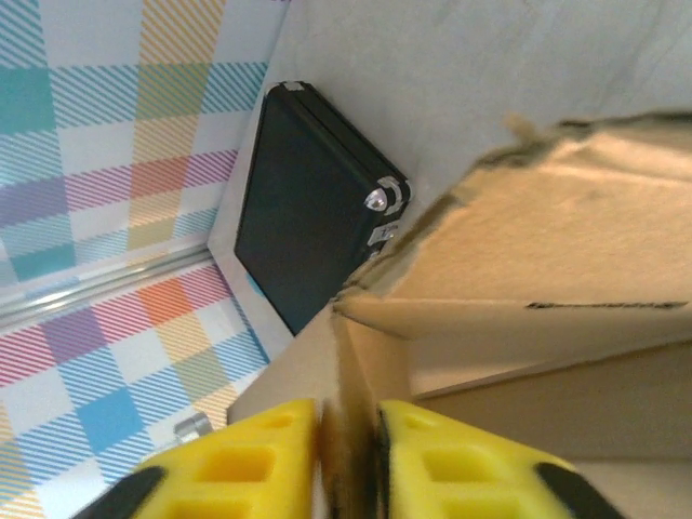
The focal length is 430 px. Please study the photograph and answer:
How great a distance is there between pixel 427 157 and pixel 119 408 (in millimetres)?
703

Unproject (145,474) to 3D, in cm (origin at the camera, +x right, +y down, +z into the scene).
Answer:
(-2.9, 3.1, 6.2)

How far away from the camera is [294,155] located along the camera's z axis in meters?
0.469

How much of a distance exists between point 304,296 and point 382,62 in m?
0.290

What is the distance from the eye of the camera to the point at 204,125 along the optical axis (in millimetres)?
613

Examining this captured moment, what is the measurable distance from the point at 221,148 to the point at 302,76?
0.222 meters

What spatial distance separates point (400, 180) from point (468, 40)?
0.136 meters

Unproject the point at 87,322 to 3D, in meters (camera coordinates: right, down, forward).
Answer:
(-0.486, 0.118, 0.807)

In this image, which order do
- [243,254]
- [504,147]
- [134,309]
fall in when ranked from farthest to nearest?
[134,309]
[243,254]
[504,147]

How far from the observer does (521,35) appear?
31.7cm

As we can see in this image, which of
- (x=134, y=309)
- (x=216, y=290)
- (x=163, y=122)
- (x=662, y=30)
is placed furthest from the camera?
(x=216, y=290)

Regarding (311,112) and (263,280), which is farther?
(263,280)

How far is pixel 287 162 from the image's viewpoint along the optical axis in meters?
0.485

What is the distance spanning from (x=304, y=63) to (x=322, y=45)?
4.0 cm

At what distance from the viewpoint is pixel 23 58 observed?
0.398 m

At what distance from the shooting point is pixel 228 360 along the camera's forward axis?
893mm

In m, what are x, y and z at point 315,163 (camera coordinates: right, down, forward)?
(-0.027, -0.102, 0.448)

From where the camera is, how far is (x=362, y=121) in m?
0.466

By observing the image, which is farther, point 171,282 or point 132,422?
point 171,282

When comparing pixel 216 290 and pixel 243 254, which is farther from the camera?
pixel 216 290

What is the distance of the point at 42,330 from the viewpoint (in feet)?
2.522

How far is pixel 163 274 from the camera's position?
91.1cm

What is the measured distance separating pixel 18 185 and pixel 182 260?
417mm
